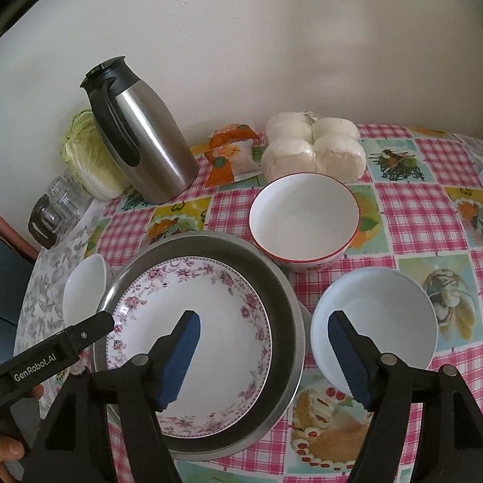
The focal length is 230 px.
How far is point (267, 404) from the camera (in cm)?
15.1
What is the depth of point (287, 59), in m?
0.309
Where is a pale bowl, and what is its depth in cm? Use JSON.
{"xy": [386, 316], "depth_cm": 18.9}
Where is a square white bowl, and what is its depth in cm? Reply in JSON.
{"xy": [84, 286], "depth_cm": 28.5}
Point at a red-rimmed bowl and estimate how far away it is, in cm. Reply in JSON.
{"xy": [304, 219], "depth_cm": 27.0}
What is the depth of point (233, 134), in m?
0.371
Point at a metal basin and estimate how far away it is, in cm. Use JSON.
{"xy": [282, 282], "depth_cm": 20.0}
